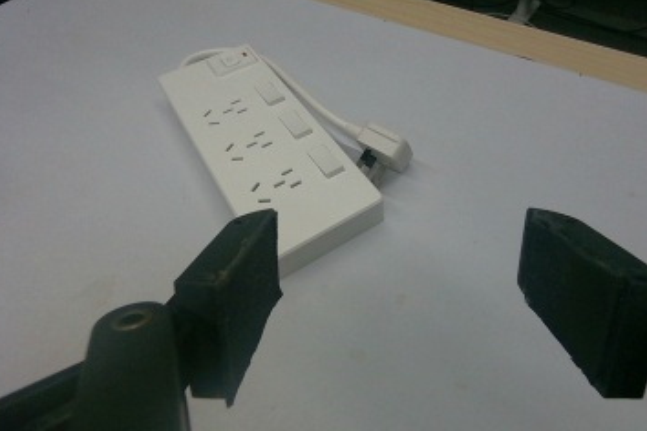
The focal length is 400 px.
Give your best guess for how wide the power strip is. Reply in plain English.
0.086 metres, roughly.
